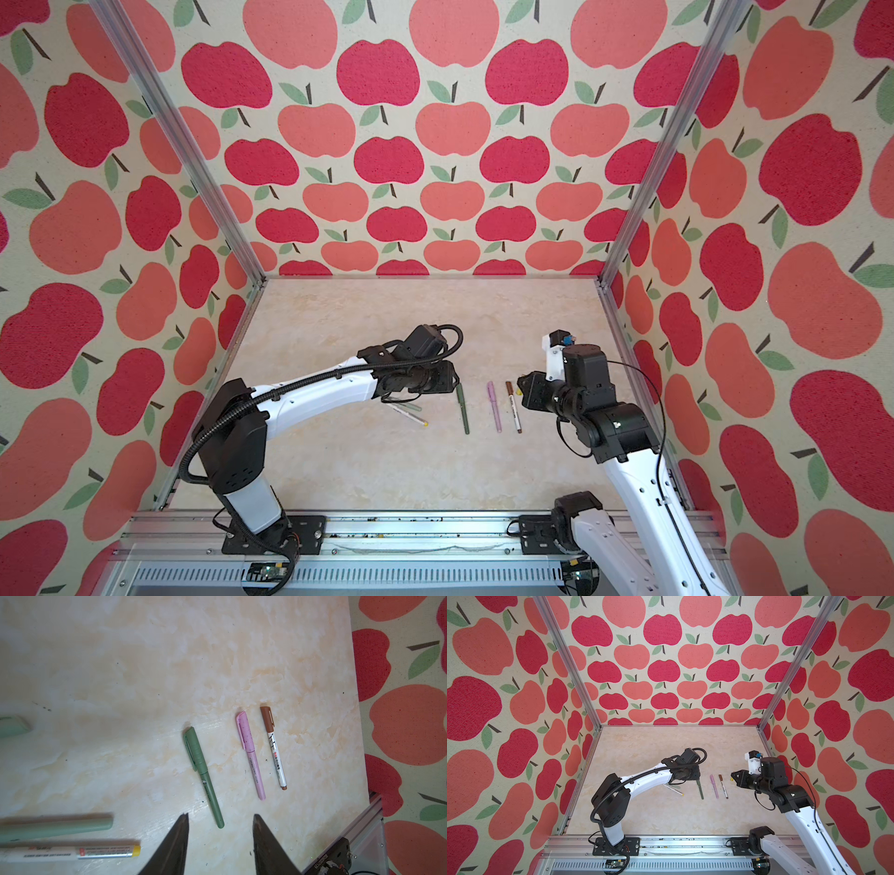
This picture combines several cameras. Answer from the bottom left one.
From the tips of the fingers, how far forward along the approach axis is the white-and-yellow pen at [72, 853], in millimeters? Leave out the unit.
24
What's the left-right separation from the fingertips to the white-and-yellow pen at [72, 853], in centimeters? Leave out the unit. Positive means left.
13.7
